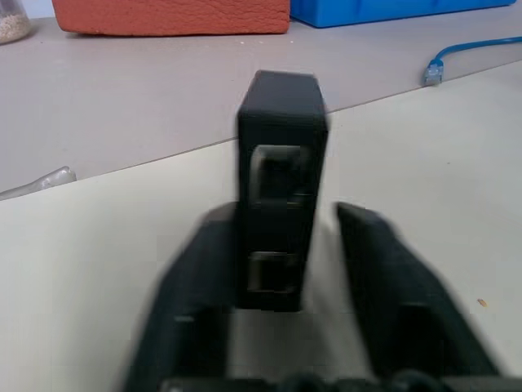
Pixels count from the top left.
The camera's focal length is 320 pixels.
What would you say the width of the small black box is? Measure in cm.
1.8
In this picture, how far from the camera is the small black box? Measure in cm.
6.8
Please estimate the real-world length of the small black box, taking its longest visible dimension. Measure in cm.
7.0
